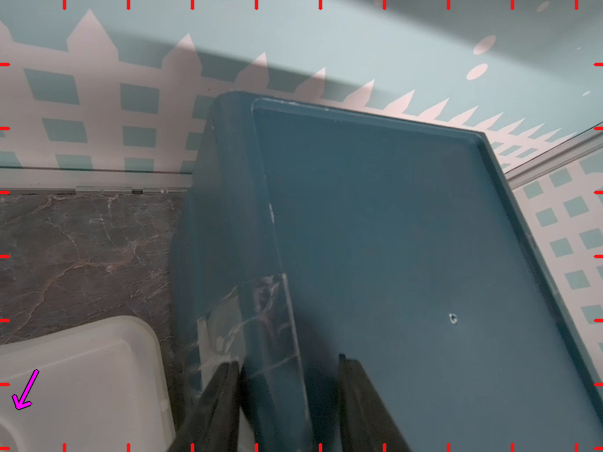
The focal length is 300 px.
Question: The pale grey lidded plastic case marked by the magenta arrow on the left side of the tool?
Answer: yes

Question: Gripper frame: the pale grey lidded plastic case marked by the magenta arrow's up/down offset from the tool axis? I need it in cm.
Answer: down 4.2

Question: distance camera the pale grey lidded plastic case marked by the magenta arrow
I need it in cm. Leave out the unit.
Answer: 13.0

